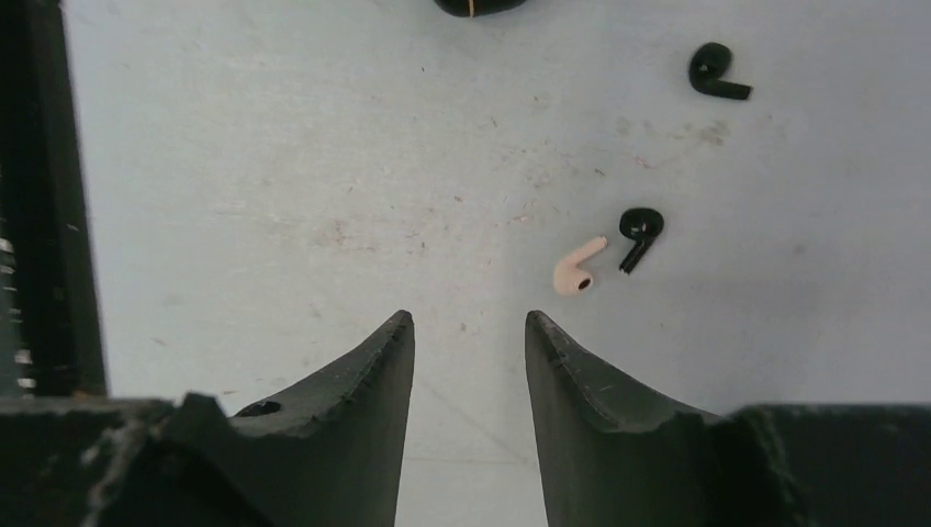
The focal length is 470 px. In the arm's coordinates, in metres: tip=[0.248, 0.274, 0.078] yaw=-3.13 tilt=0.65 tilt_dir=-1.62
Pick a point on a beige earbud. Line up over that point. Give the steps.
Beige earbud: at (570, 279)
Spot straight below the gripper: (462, 268)
Error right in the picture ≈ 0.050 m
Error up in the picture ≈ -0.006 m
Picture right, in the arm's axes = (cos(yaw), sin(yaw)) = (cos(-3.13), sin(-3.13)) = (-1.000, -0.012)
Picture up, in the arm's axes = (-sin(yaw), cos(yaw)) = (0.012, -1.000)
Move = error right × picture right + error up × picture up = 0.050 × (-1.000, -0.012) + (-0.006) × (0.012, -1.000) = (-0.050, 0.005) m
New position = tip + move = (0.248, 0.274) + (-0.050, 0.005) = (0.198, 0.279) m
Distance to move = √((-0.050)² + 0.005²) = 0.050 m
Lined up to begin with (within 0.02 m)? 0.050 ≥ 0.02, so no
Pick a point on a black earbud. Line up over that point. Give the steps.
Black earbud: at (709, 65)
Spot straight below the gripper: (462, 268)
Error right in the picture ≈ 0.101 m
Error up in the picture ≈ 0.085 m
Picture right, in the arm's axes = (cos(yaw), sin(yaw)) = (cos(-3.13), sin(-3.13)) = (-1.000, -0.012)
Picture up, in the arm's axes = (-sin(yaw), cos(yaw)) = (0.012, -1.000)
Move = error right × picture right + error up × picture up = 0.101 × (-1.000, -0.012) + 0.085 × (0.012, -1.000) = (-0.100, -0.086) m
New position = tip + move = (0.248, 0.274) + (-0.100, -0.086) = (0.148, 0.188) m
Distance to move = √((-0.100)² + (-0.086)²) = 0.132 m
Lined up to begin with (within 0.02 m)? 0.132 ≥ 0.02, so no
